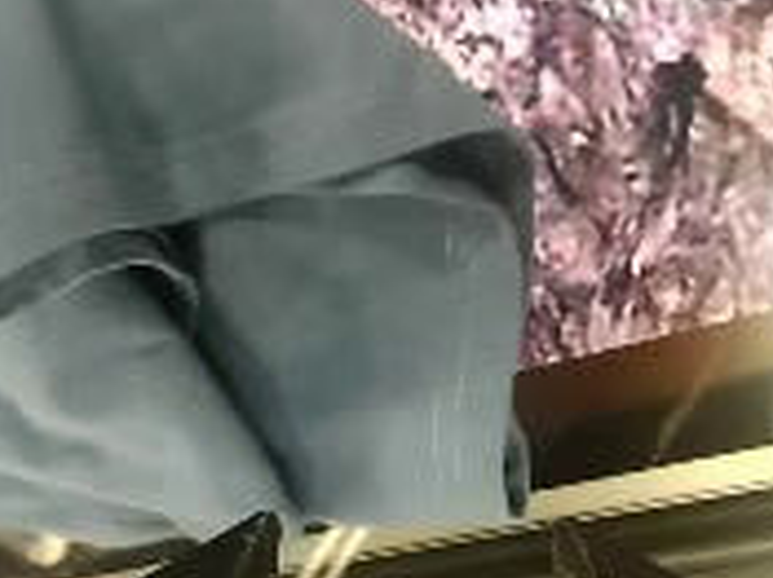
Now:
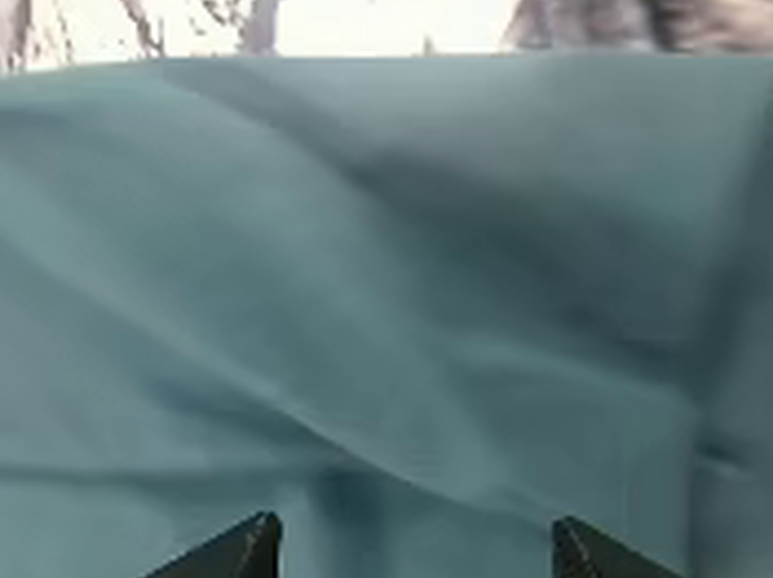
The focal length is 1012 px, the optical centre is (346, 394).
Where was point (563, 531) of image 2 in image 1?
on the gripper
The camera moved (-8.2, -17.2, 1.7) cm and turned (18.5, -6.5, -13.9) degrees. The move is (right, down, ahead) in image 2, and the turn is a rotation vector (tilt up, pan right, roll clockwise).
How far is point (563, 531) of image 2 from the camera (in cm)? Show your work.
Same point in image 1: it moves with the camera, so can't triangulate
Depth by eye ≈ 16.0 cm
